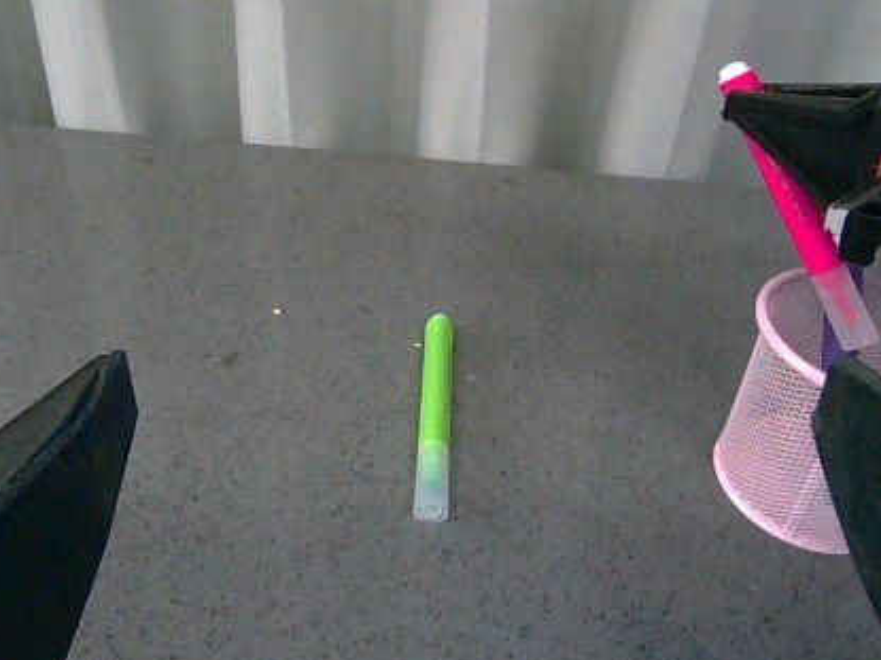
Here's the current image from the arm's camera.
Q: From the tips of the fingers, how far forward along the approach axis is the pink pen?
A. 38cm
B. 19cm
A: B
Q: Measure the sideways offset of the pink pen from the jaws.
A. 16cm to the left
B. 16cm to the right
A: B
